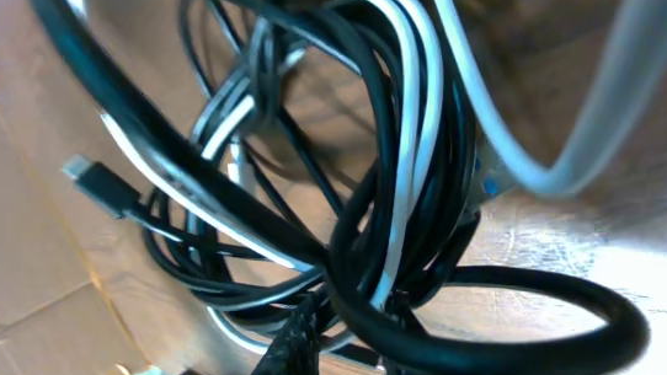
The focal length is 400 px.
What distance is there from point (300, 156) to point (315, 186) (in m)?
0.014

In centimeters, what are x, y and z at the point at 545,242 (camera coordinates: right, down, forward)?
(5.3, 1.4, 10.0)

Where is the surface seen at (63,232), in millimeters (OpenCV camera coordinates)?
(-538, 91, 789)

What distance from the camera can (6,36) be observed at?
1.417 feet

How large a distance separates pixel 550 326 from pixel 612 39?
0.076 m

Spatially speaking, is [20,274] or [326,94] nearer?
[326,94]

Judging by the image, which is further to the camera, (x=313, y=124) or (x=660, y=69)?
(x=313, y=124)

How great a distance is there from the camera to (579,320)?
0.102 m

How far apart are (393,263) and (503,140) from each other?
3.8 cm

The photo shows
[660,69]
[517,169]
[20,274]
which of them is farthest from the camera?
[20,274]

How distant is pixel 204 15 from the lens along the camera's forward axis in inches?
6.33

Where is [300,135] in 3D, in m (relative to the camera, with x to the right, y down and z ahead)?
(-0.012, -0.019, 0.149)

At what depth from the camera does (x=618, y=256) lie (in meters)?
0.089

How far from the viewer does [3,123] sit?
2.480 ft

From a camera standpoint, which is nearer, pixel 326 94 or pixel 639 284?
pixel 639 284

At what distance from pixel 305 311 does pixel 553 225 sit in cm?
6.3

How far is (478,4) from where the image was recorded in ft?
0.288

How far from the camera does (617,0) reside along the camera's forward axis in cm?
7.1

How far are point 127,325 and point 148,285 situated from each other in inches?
15.95

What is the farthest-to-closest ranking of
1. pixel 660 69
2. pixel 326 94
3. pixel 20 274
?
pixel 20 274 > pixel 326 94 > pixel 660 69

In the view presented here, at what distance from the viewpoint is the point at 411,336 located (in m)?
0.065

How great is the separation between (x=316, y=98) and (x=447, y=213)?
0.213ft

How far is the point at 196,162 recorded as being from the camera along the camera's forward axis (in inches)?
3.16
